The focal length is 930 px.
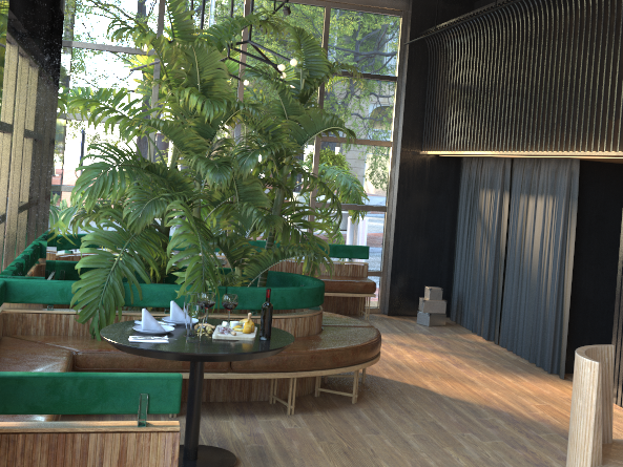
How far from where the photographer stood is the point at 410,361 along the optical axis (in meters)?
8.85

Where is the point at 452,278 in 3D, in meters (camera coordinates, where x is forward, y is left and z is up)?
(11.66, -1.77, -0.57)

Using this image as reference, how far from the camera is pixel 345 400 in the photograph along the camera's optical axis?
23.8ft

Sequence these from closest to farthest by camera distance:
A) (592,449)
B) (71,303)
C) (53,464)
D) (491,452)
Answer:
(592,449)
(53,464)
(491,452)
(71,303)

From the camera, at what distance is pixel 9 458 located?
3.96m

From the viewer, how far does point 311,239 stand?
27.6 feet

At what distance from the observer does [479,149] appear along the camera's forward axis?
9.55m

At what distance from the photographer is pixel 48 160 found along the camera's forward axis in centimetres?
677

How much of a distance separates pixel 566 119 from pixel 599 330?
7.51ft

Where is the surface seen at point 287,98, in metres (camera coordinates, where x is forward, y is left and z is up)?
(7.59, 0.19, 1.10)

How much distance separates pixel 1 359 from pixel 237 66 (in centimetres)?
600

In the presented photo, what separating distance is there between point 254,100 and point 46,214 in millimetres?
4816

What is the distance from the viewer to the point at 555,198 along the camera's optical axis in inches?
342

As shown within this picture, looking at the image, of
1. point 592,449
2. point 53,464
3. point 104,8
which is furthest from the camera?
point 104,8

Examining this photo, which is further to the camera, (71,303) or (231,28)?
(231,28)

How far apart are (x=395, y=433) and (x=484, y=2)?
642 centimetres

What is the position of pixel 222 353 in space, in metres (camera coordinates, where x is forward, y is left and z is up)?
(5.07, 0.46, -0.63)

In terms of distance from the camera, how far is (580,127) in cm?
737

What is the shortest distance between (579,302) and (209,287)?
12.1ft

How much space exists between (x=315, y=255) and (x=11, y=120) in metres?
2.43

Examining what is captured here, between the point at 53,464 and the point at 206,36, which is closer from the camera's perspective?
the point at 53,464

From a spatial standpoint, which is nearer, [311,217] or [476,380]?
[476,380]

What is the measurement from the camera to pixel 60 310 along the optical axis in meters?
6.82
